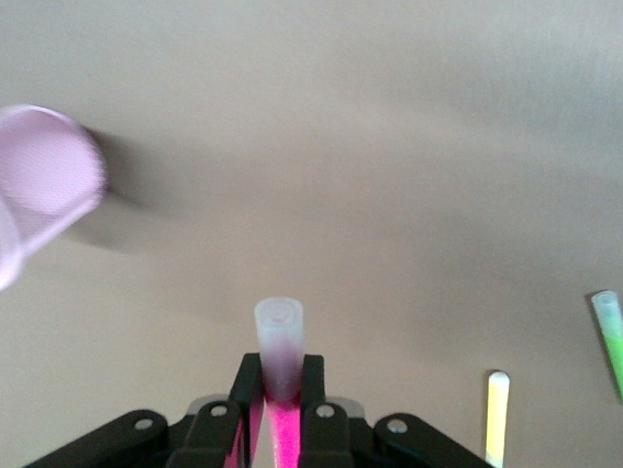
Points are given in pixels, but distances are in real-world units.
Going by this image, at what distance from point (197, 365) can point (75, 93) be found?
0.236m

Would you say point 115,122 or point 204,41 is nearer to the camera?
point 204,41

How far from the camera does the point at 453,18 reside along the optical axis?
0.235 m

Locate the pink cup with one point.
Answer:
(14, 191)

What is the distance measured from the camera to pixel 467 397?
0.368 metres

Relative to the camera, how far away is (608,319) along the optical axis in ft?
1.018

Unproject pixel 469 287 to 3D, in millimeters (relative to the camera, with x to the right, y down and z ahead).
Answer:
(118, 40, 317)

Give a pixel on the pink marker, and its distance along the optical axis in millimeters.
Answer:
[281, 385], 148 millimeters

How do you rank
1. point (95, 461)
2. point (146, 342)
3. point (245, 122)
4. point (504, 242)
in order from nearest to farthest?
point (95, 461) < point (245, 122) < point (504, 242) < point (146, 342)

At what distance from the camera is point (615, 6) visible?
22.7 cm

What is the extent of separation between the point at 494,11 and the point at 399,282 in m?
0.184

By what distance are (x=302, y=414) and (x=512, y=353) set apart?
0.908 ft

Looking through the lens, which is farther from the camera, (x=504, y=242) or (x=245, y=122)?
(x=504, y=242)

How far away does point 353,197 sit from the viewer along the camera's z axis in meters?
0.291

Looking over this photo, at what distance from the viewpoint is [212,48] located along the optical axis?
9.94 inches

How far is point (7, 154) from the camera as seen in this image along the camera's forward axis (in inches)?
9.04

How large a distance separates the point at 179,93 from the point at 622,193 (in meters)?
0.290

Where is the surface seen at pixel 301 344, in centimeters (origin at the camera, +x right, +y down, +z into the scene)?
(-0.3, 3.8, 14.7)

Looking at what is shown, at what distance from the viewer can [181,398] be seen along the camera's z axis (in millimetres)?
395
